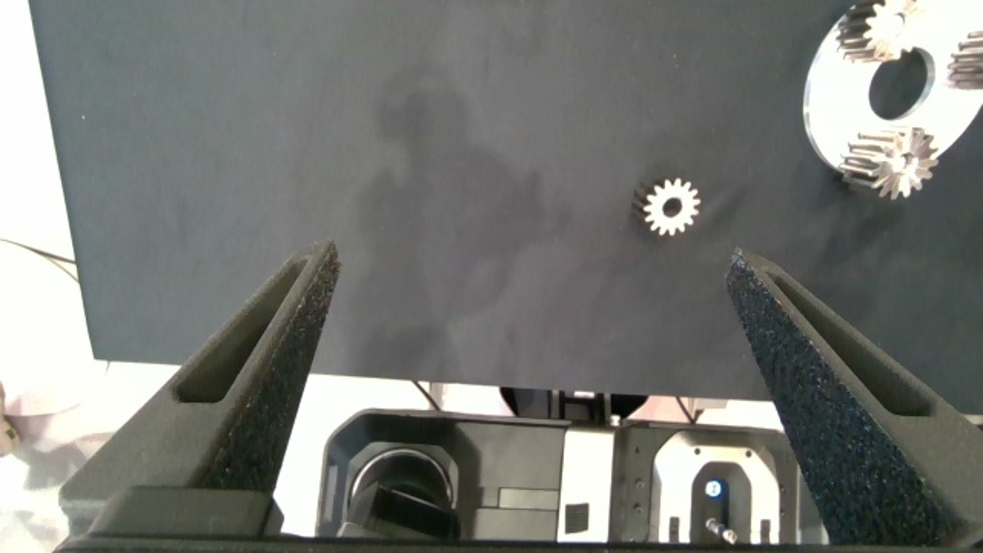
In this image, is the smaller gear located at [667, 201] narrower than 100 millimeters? yes
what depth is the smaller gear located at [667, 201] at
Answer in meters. ~0.372 meters
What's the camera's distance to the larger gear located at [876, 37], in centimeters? ~32.3 centimeters
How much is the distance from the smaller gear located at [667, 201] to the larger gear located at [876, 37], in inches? ~6.5 inches
